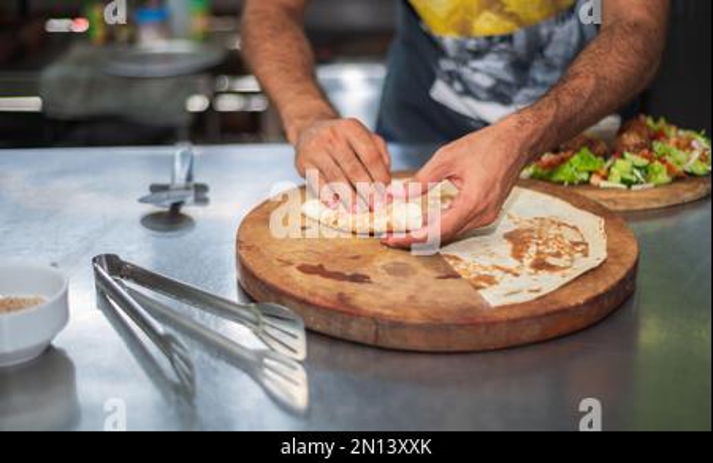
Which one is closer to the lens, the spot at pixel (438, 99) or the round wooden cutting board at (419, 289), in this image? Answer in a sentence.
=> Of the round wooden cutting board at (419, 289) and the spot at pixel (438, 99), the one nearer the lens is the round wooden cutting board at (419, 289).
what's the real distance the spot at pixel (87, 332) to the spot at pixel (537, 73)
Measure in m. No need to be exact. Answer in a sentence.
=> The direct distance between the spot at pixel (87, 332) and the spot at pixel (537, 73) works out to 0.7 m.
Tell me which of the spot at pixel (476, 359) and the spot at pixel (537, 73) sits nearer to the lens. Answer in a sentence.
=> In this photo, of the spot at pixel (476, 359) and the spot at pixel (537, 73), the one closer to the camera is the spot at pixel (476, 359).
Can you measure the spot at pixel (476, 359) to the metal tongs at (249, 316)? Measure in m. No need to be exact. Answer in a sentence.
=> From the spot at pixel (476, 359) to the metal tongs at (249, 316) it is 0.2 m.
Quick one: depth of the metal tongs at (249, 316)? Measure in m. No need to be exact. Answer in a sentence.
=> The z-distance from the camera to the metal tongs at (249, 316) is 1.2 m.
Determine whether the spot at pixel (87, 332) is located at a distance greater than 0.7 m from the camera. Return a boolean.
=> True
